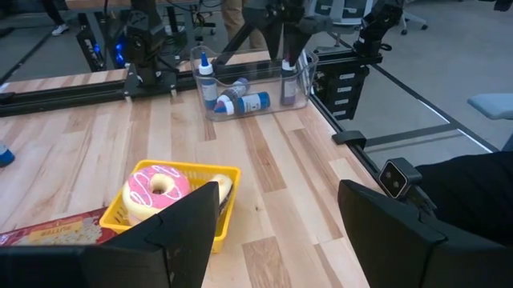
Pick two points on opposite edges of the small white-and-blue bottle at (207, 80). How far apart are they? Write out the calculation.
True span ≈ 11.8 cm
Edges: (203, 52), (212, 109)
Span in the image = √((212 - 203)² + (109 - 52)²) = 58 px
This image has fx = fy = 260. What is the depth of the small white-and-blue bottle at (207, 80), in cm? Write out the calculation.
Distance = focal length × true span / span in the image = 260 × 11.8 / 58 = 52.9 cm
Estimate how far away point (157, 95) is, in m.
0.650
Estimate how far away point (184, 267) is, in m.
0.069
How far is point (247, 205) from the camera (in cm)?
39.2
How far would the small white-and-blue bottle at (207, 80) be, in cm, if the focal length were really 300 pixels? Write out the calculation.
Distance = focal length × true span / span in the image = 300 × 11.8 / 58 = 61.0 cm
